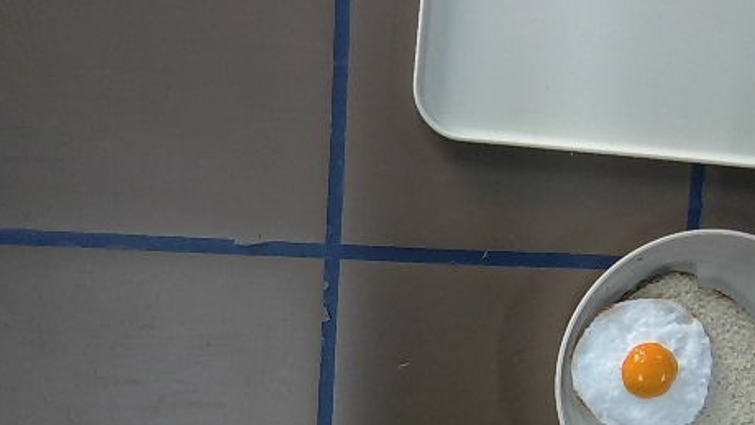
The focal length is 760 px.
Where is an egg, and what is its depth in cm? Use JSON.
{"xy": [642, 353], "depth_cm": 48.5}
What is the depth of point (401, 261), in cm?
50.5
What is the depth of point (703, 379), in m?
0.492
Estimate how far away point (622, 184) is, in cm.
50.6
